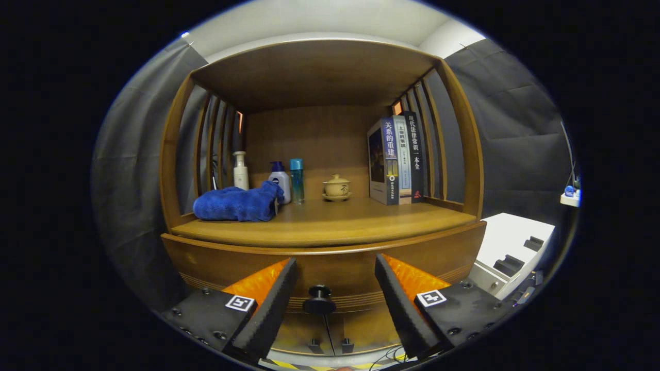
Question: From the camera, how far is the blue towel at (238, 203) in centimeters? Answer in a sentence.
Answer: The blue towel at (238, 203) sits about 26.5 cm away.

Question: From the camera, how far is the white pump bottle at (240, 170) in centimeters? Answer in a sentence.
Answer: The white pump bottle at (240, 170) sits about 44.6 cm away.

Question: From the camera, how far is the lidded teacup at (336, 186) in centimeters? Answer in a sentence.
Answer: The lidded teacup at (336, 186) sits about 47.0 cm away.

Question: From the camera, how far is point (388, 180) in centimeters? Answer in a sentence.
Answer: Point (388, 180) sits about 38.7 cm away.

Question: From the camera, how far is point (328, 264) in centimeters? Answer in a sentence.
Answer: Point (328, 264) sits about 18.4 cm away.

